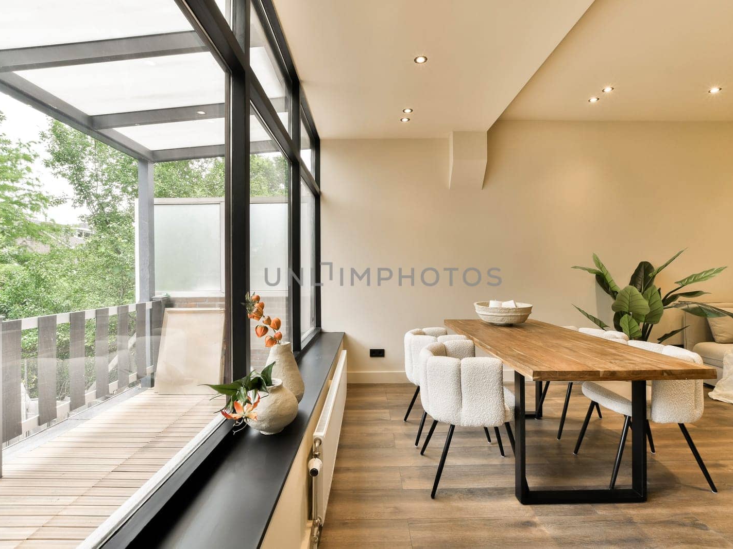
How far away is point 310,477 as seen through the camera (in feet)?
5.21

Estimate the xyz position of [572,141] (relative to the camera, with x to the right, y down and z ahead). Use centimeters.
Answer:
(228, -147, 421)

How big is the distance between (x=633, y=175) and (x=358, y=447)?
407 cm

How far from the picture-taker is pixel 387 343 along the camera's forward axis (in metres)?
4.33

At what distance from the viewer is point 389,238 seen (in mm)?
4298

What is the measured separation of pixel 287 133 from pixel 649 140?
13.3 ft

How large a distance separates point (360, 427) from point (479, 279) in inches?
84.9

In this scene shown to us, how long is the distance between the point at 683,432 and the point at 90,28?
2.94m

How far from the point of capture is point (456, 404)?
6.42ft

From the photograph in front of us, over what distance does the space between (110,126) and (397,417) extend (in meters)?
2.95

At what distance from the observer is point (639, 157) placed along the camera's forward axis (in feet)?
13.7

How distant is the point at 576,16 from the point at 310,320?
319cm

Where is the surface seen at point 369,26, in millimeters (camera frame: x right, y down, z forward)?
(21, -1454, 2279)

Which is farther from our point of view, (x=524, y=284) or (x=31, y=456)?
(x=524, y=284)

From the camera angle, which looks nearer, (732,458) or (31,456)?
(31,456)

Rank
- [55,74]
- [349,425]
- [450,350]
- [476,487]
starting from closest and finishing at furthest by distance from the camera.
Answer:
[55,74] < [476,487] < [450,350] < [349,425]

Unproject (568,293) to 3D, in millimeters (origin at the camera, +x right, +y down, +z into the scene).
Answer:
(2252, 207, 4231)

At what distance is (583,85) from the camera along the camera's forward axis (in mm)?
3409

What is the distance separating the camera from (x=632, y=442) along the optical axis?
1.92 metres

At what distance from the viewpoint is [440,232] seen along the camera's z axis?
14.1 feet

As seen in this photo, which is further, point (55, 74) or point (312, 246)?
point (312, 246)

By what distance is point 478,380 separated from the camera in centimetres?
190

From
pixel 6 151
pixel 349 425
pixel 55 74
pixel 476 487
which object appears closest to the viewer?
pixel 6 151
